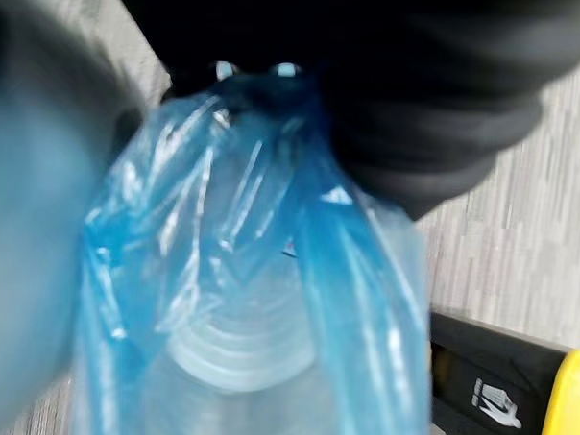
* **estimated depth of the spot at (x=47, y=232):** 11cm
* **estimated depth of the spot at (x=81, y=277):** 12cm
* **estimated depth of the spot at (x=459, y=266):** 103cm
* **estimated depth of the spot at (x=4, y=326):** 10cm
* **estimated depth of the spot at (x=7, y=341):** 10cm
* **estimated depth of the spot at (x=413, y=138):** 7cm
